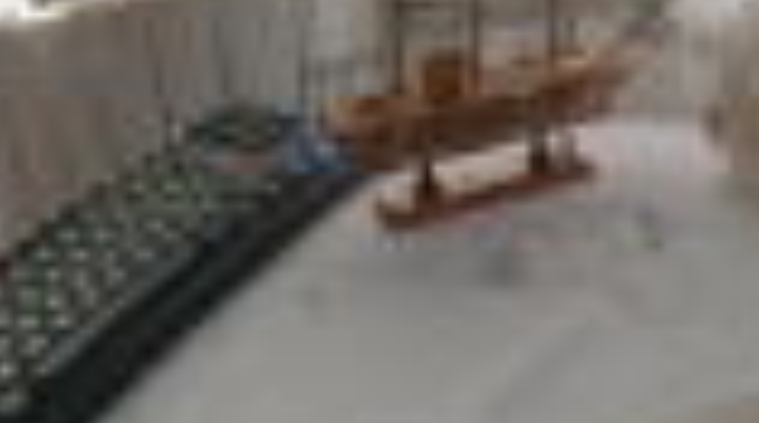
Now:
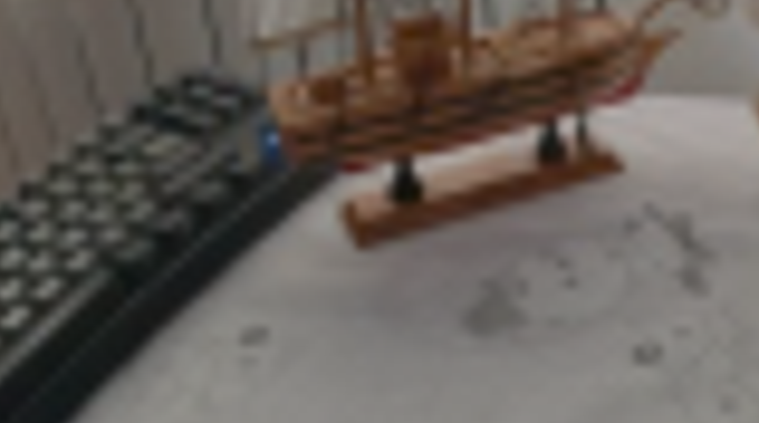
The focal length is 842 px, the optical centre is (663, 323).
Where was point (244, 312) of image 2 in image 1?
[304, 278]
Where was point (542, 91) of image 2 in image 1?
[535, 109]
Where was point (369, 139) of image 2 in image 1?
[404, 143]
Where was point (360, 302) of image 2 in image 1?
[397, 268]
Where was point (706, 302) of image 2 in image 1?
[666, 261]
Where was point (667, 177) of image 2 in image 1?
[633, 179]
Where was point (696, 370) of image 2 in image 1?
[661, 303]
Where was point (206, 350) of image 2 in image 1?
[274, 306]
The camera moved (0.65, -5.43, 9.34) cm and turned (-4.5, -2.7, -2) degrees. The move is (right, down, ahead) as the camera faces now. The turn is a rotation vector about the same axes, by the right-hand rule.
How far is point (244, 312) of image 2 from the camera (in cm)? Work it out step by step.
In image 1: (304, 278)
Lens distortion: too large to triangulate
Depth by eye ≈ 30.8 cm
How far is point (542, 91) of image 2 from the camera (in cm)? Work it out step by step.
In image 1: (535, 109)
Lens distortion: small
With the camera's turn undone = (535, 109) rotated by (4.5, 2.7, 2) degrees = (582, 35)
Disparity in y = 35 − 91 = -56 px
Pixels from centre = 35 − 323 = -288 px
Depth = (focal length × move down − pixels from centre × move ahead) / disparity = (842 × (-5.43) − (-288) × 9.34) / (-56) = (-4572.06 − (-2689.92)) / (-56) = -1882.14 / (-56) = 33.6 cm
